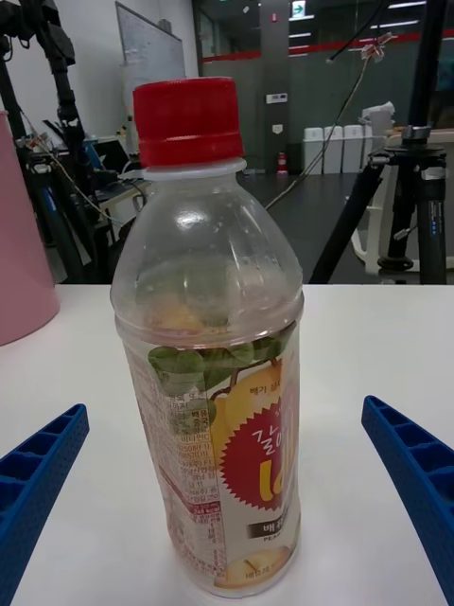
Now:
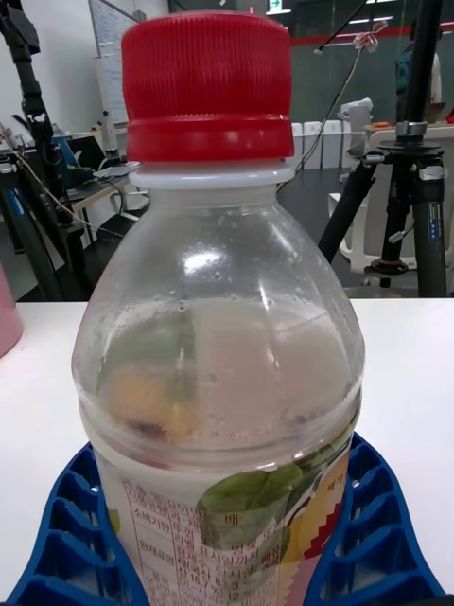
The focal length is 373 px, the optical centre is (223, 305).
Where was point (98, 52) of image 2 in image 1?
[125, 59]
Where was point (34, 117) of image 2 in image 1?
[68, 122]
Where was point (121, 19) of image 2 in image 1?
[147, 28]
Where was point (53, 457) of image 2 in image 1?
[89, 399]
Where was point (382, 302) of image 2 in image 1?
[378, 288]
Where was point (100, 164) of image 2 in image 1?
[124, 166]
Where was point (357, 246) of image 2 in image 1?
[371, 248]
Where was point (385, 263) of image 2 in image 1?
[391, 259]
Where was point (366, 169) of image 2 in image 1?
[373, 170]
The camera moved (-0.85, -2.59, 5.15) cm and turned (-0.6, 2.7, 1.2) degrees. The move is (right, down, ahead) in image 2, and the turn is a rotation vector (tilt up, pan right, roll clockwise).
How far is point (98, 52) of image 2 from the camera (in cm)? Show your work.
Match in image 1: (125, 59)
Lens distortion: too large to triangulate
Depth ≈ 281.7 cm
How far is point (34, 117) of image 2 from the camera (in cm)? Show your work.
Match in image 1: (68, 122)
Lens distortion: small
With the camera's turn undone = (68, 122) rotated by (0.6, -2.7, -1.2) degrees = (42, 117)
Shift in x = 42 − 34 = 8 px, too small to triangulate
Depth ≈ 77.2 cm
